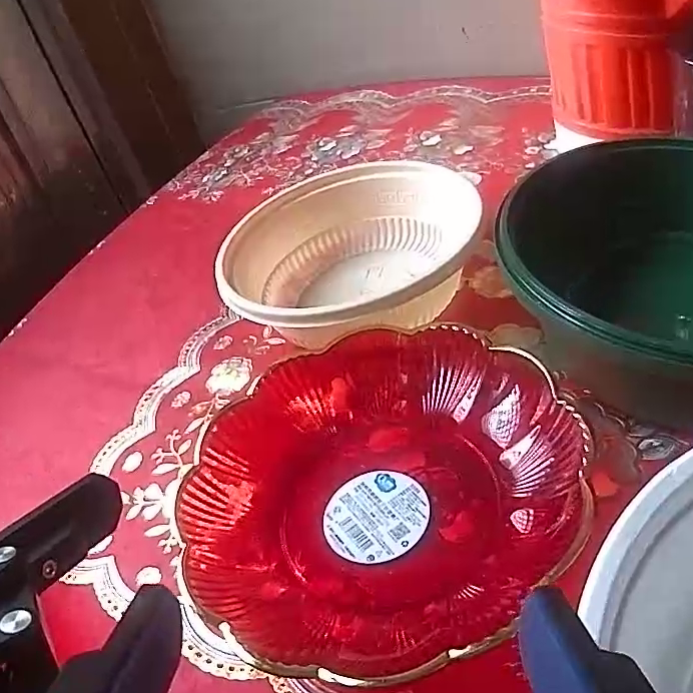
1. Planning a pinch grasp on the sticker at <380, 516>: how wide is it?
about 4.4 centimetres
